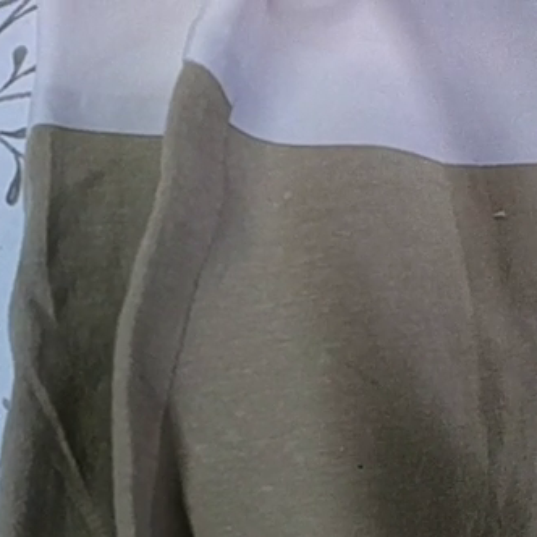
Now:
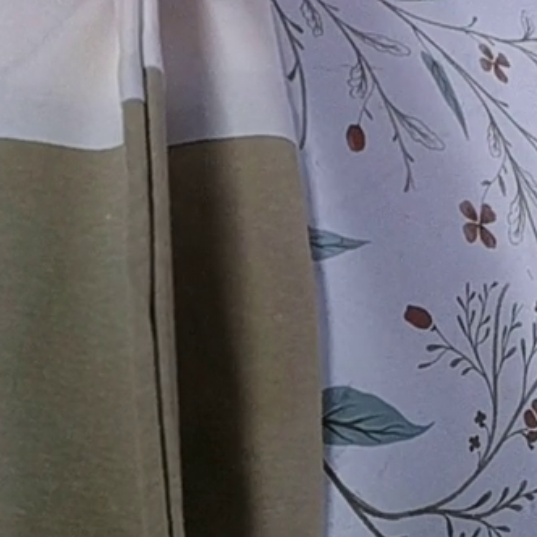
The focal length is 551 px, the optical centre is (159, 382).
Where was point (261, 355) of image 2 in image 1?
[508, 360]
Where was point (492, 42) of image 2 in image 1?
out of view
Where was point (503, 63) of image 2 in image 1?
out of view
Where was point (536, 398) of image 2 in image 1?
out of view
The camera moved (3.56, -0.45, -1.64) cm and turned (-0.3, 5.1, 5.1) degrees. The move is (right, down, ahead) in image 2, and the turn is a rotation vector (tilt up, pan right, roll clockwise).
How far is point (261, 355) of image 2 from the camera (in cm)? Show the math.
Match in image 1: (508, 360)
Lens distortion: too large to triangulate
Depth ≈ 11.0 cm
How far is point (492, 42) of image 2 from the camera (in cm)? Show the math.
Match in image 1: out of view, so can't triangulate
Depth ≈ 13.5 cm
